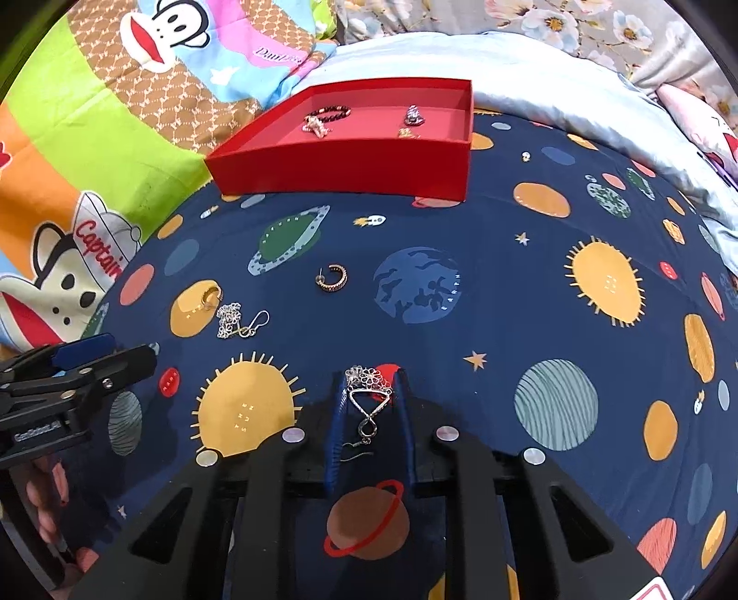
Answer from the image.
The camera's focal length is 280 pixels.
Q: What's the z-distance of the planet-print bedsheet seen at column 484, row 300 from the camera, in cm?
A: 15.1 cm
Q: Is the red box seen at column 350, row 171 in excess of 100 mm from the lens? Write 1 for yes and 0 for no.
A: 1
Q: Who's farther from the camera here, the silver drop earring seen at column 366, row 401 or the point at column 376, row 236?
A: the point at column 376, row 236
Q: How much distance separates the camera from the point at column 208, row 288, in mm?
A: 186 mm
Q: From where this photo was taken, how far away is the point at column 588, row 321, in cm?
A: 13.2 cm
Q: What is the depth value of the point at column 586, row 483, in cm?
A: 8.9 cm
